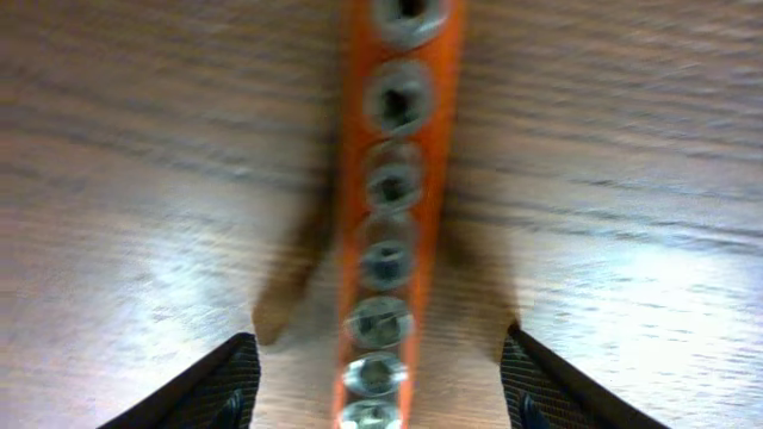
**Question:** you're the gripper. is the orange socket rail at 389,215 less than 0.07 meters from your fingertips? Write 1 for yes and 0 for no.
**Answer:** 1

